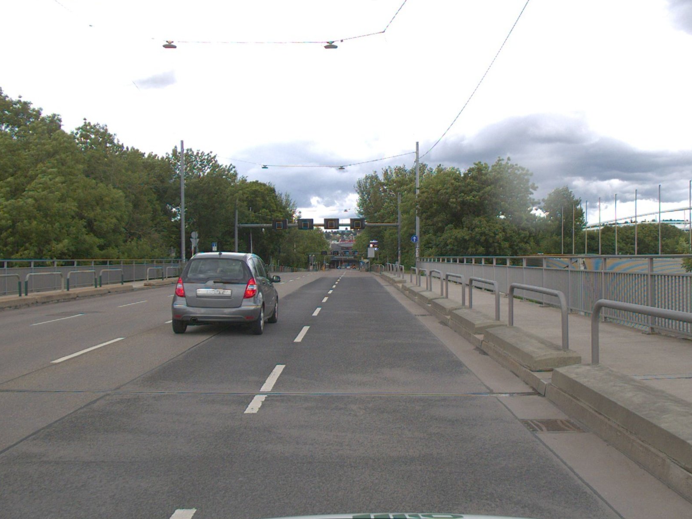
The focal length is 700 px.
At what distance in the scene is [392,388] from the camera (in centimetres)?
832

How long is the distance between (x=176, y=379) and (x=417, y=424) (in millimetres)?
3650

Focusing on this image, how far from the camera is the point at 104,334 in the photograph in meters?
14.0

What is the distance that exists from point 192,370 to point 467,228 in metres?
43.3

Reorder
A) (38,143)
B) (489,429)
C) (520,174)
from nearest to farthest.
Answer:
(489,429)
(38,143)
(520,174)

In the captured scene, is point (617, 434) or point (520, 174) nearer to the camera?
point (617, 434)

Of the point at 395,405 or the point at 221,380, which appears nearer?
the point at 395,405

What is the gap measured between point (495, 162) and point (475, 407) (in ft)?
232

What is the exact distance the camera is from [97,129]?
6572 centimetres

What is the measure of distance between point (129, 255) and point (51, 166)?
35.7 ft

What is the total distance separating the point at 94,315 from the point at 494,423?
49.7ft

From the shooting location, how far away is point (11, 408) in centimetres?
702

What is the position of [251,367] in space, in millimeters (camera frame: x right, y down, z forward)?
(-1314, 1432, 9778)

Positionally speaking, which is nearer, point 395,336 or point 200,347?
point 200,347

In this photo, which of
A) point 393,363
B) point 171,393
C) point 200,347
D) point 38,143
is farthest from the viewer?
point 38,143

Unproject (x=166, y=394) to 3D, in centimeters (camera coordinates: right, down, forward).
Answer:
(-198, 142, 780)

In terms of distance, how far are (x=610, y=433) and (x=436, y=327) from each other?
9.45 meters

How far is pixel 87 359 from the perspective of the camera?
1049cm

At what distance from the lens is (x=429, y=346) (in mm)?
12085

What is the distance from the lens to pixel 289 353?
37.0ft

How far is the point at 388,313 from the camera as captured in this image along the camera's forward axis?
63.6 ft

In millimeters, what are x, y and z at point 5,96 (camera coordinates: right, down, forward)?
(-26809, -12255, 56008)

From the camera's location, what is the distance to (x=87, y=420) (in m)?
6.63
